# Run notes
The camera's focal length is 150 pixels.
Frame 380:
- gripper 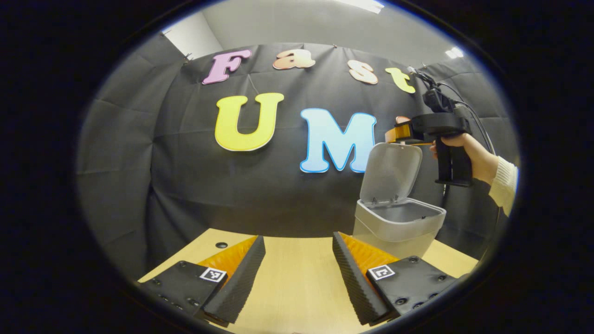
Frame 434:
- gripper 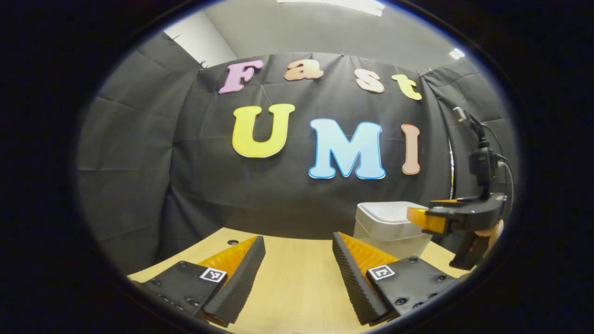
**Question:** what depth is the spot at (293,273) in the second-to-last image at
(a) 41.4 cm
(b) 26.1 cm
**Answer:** a

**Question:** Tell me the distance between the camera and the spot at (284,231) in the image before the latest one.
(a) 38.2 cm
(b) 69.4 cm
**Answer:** b

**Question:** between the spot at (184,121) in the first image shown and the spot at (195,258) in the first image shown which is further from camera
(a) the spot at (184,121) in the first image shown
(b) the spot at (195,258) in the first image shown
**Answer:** a

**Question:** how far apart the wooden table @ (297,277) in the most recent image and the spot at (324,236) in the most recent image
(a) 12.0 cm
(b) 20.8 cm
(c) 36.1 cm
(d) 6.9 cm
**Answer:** c

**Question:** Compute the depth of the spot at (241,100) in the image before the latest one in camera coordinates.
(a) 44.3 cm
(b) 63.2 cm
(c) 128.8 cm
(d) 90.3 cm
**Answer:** b

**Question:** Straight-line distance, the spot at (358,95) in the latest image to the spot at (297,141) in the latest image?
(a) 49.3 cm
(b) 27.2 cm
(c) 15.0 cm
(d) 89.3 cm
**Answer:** a

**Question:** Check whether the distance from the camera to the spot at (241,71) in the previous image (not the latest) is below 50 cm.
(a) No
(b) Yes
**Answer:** a

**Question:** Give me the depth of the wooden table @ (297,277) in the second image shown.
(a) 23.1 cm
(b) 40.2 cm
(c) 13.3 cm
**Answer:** b

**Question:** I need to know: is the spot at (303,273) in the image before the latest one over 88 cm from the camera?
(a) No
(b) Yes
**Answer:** a

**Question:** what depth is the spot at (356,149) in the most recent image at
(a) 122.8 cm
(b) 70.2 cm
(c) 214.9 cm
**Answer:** b

